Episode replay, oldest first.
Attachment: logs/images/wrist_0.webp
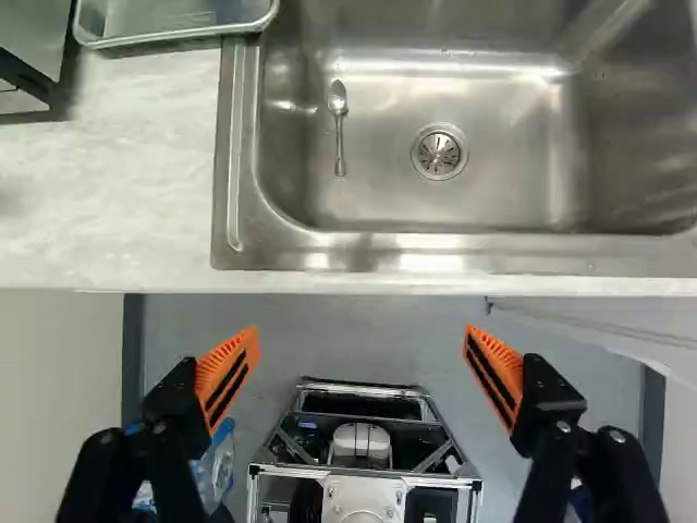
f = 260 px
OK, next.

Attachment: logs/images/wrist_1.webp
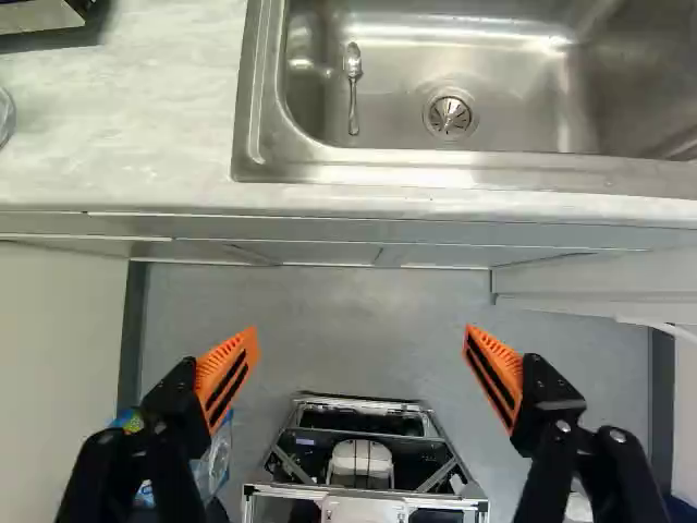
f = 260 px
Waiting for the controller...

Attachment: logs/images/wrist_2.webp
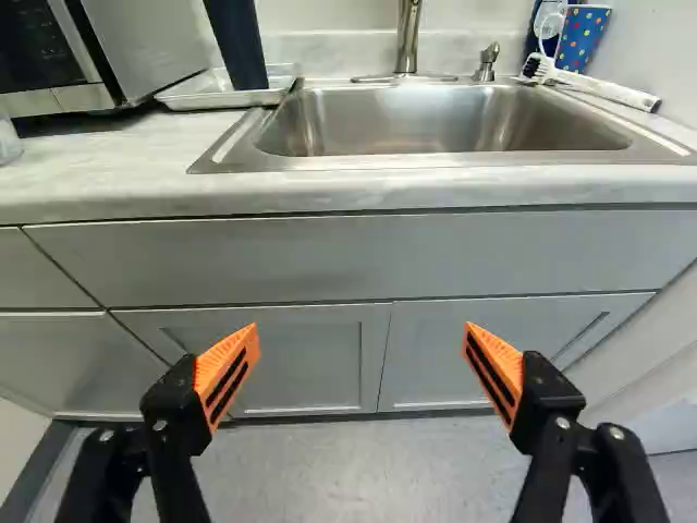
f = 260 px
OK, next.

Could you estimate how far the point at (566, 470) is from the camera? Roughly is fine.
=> approximately 9 cm
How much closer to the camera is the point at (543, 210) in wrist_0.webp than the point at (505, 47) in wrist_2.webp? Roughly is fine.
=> 12 cm
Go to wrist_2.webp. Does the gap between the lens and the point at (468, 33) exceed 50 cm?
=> yes
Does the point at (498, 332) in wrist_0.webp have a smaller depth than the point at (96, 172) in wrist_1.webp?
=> no
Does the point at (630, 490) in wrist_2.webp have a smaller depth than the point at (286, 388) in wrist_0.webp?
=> yes
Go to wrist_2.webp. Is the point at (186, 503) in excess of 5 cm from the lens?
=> yes
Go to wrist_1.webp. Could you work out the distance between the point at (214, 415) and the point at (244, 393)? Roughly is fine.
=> approximately 128 cm
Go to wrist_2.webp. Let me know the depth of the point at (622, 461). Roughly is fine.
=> approximately 9 cm
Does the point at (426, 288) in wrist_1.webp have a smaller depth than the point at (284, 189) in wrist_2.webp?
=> no
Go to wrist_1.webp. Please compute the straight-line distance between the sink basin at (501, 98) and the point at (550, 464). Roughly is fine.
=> approximately 74 cm
